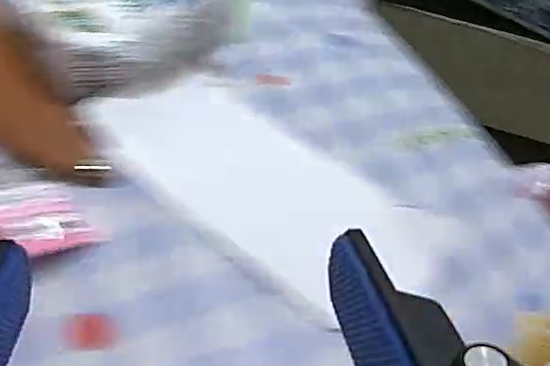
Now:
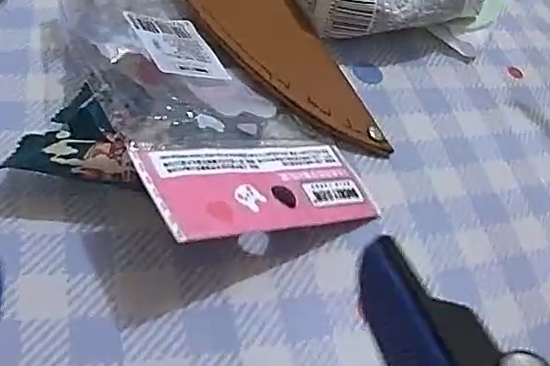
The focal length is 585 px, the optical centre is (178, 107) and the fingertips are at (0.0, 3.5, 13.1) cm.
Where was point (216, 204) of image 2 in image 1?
out of view
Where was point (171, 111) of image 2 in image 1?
out of view
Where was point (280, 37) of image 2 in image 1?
[10, 90]
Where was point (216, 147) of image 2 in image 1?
out of view
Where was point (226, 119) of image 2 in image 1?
out of view
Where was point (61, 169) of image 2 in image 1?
out of view
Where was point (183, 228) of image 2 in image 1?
out of view
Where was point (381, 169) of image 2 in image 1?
[114, 197]
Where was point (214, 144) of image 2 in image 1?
out of view
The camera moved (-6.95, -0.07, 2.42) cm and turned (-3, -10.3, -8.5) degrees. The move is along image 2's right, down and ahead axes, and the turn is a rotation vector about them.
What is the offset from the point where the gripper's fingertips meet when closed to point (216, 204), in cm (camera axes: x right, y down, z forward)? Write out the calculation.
Same point in image 1: out of view, so can't triangulate
Depth by eye ≈ 16.3 cm
Right of the camera = (x - centre x) · depth / focal length = (216 - 178) · 16.3 / 585 = 1.1 cm
Down from the camera = (y - centre y) · depth / focal length = (204 - 107) · 16.3 / 585 = 2.7 cm
From the fingertips = (right, down, depth) - fingertips = (1.1, 2.7, 16.3) - (0.0, 3.5, 13.1) = (1.1, -0.8, 3.2) cm
Is that point where the fingertips would close? no
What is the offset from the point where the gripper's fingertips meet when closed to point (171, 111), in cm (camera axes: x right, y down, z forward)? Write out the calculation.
Same point in image 1: out of view, so can't triangulate
Depth by eye ≈ 20.4 cm
Right of the camera = (x - centre x) · depth / focal length = (171 - 178) · 20.4 / 585 = -0.2 cm
Down from the camera = (y - centre y) · depth / focal length = (111 - 107) · 20.4 / 585 = 0.1 cm
From the fingertips = (right, down, depth) - fingertips = (-0.2, 0.1, 20.4) - (0.0, 3.5, 13.1) = (-0.2, -3.4, 7.3) cm
Is that point where the fingertips would close? no
